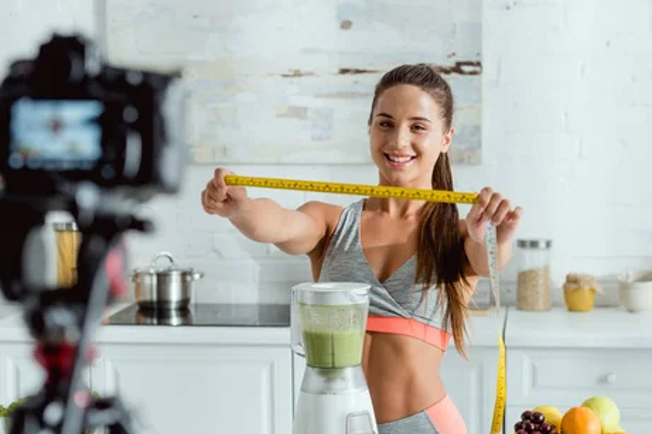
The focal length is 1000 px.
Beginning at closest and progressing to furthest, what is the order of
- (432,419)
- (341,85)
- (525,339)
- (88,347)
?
(88,347)
(432,419)
(525,339)
(341,85)

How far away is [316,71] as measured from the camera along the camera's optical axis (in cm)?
352

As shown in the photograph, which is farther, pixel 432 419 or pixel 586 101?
pixel 586 101

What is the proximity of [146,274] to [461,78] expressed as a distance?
1269 mm

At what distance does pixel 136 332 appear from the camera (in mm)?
3087

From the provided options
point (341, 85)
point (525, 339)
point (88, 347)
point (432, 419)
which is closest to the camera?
point (88, 347)

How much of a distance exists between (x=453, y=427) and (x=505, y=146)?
1.59 metres

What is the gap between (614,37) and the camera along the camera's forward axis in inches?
135

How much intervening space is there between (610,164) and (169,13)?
5.37ft

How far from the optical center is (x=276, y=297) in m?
3.59

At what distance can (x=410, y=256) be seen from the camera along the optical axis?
2192mm

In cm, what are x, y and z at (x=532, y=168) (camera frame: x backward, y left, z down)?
(-348, -72, -17)

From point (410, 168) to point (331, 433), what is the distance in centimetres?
68

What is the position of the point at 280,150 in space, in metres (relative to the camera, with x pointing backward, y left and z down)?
(-3.55, 0.16, -0.24)

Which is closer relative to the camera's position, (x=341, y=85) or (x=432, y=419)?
(x=432, y=419)

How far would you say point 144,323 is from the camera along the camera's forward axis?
3.14 meters

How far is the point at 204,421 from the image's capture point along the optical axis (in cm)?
314

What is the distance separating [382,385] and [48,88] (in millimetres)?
1605

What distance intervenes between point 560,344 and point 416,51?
1140 millimetres

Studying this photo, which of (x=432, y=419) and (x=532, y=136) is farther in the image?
(x=532, y=136)

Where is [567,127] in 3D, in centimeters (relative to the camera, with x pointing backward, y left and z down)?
(-346, -84, -31)

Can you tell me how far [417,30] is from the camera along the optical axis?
346cm

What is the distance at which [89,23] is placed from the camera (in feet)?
11.9
